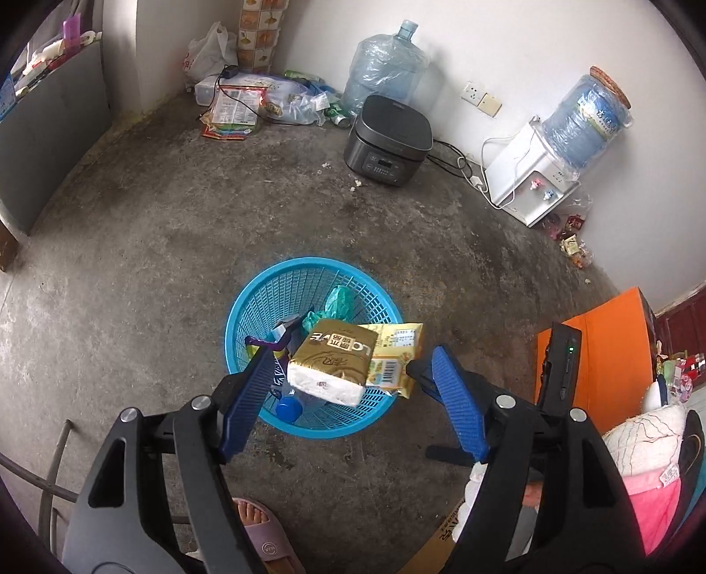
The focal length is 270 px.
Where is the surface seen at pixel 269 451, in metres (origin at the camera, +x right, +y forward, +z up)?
(-0.169, 0.438, -0.334)

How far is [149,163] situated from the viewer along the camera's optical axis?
605mm

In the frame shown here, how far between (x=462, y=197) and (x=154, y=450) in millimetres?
1105

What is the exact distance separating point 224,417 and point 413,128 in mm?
852

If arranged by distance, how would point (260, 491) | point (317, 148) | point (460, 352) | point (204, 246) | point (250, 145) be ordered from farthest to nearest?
point (317, 148) > point (250, 145) > point (460, 352) > point (204, 246) > point (260, 491)

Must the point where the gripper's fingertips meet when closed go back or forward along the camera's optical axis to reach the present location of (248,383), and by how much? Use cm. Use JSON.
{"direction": "back", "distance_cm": 4.3}

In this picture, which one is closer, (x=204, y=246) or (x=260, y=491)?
(x=260, y=491)

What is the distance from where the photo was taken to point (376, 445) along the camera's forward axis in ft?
1.66

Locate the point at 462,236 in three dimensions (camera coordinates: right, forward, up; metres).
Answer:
(0.364, 0.868, 0.153)

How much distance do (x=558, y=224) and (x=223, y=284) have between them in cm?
152.3

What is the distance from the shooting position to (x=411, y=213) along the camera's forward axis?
2.709 ft

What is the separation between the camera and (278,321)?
425 millimetres

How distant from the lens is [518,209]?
104.0cm

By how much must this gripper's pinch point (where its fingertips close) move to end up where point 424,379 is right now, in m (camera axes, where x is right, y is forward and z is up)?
(0.062, 0.098, -0.053)

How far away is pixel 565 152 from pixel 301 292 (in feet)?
3.52

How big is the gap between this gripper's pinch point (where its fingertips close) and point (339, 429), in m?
0.23

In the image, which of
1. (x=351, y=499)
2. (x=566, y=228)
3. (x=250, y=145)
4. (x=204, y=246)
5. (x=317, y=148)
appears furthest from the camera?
(x=566, y=228)

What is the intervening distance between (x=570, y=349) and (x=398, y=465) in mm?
499

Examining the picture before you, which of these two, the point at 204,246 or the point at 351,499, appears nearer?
the point at 351,499

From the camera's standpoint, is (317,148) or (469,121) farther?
(469,121)

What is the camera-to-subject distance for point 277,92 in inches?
30.74

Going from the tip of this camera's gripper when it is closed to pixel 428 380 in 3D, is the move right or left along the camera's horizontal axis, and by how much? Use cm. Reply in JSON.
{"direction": "right", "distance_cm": 6.4}

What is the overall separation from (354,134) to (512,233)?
768mm

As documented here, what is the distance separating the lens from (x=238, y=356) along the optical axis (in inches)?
12.87

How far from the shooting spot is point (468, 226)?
0.90 metres

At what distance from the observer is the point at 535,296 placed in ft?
2.92

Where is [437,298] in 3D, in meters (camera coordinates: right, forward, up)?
(0.224, 0.718, -0.048)
